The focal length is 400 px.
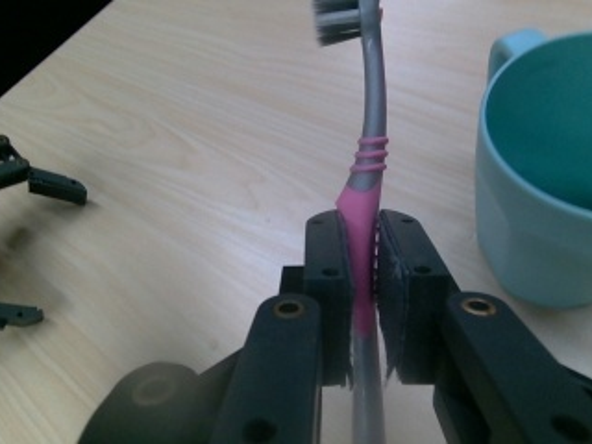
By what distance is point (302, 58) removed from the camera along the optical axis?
352 mm

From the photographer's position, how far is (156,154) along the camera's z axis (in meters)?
0.342

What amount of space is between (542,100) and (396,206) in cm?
10.3

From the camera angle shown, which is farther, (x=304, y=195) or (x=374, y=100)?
(x=304, y=195)

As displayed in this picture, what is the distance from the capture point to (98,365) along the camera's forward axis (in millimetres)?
256

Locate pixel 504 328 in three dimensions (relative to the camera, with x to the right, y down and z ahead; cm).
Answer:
(3.3, 1.7, 6.2)

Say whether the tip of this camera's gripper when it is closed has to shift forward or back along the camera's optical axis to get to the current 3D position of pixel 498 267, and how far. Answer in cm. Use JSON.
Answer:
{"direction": "forward", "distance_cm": 8.4}

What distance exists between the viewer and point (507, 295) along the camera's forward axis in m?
0.204

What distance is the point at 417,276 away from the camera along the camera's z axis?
0.243 feet

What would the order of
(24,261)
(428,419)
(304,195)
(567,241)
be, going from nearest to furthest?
(567,241) → (428,419) → (304,195) → (24,261)

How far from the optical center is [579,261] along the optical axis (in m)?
0.137

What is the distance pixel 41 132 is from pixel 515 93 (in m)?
0.424

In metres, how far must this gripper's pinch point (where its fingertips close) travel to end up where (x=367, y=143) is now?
0.030

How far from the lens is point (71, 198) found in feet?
1.067

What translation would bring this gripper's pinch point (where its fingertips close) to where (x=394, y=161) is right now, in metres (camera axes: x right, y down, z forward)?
(0.051, -0.047, 0.157)

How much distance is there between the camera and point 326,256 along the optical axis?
8.4 cm

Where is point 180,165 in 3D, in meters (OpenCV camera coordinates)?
(-0.091, -0.045, 0.326)

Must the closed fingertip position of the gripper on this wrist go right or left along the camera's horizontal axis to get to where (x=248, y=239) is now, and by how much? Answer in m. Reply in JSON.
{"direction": "left", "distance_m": 0.047}

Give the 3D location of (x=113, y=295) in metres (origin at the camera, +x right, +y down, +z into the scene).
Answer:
(-0.123, 0.050, 0.281)

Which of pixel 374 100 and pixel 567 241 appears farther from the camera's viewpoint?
pixel 567 241

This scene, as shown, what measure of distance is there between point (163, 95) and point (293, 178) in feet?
0.583

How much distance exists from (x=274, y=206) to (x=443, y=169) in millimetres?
114

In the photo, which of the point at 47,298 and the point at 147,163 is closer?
the point at 47,298

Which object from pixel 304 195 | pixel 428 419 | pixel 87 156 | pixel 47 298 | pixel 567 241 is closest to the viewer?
pixel 567 241

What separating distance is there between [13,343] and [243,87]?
256mm

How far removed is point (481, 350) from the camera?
0.057 metres

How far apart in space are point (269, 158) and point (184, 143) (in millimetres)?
82
